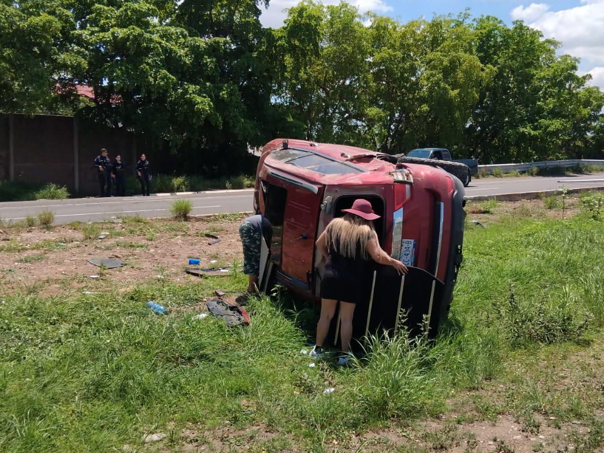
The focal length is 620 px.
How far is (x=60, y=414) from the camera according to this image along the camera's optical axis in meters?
4.56

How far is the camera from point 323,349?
612 cm

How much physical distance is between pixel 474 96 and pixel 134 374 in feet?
107

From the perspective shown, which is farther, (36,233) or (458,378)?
(36,233)

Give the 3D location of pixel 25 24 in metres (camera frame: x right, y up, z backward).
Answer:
(-8.76, 6.40, -20.21)

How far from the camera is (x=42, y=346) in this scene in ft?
18.9

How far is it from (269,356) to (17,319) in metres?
2.56

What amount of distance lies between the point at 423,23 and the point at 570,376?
3258 cm

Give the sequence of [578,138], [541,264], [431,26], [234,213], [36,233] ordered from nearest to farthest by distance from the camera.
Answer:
[541,264], [36,233], [234,213], [431,26], [578,138]

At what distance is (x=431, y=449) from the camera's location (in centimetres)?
427

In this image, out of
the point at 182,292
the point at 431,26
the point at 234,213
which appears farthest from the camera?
the point at 431,26

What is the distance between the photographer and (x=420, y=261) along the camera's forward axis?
605 centimetres

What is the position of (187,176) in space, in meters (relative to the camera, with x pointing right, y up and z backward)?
(-4.82, 2.11, -26.53)

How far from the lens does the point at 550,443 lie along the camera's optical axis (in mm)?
4246

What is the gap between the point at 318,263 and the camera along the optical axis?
20.8 feet

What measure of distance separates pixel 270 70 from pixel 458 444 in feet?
80.7

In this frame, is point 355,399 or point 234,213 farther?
point 234,213

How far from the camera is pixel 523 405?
487cm

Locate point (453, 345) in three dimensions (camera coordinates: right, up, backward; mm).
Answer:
(1532, -1199, -6181)

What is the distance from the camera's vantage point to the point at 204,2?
25.8 metres

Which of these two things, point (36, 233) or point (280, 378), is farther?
point (36, 233)

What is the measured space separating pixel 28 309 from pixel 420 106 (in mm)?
30437

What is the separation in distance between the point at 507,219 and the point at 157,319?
1093 centimetres
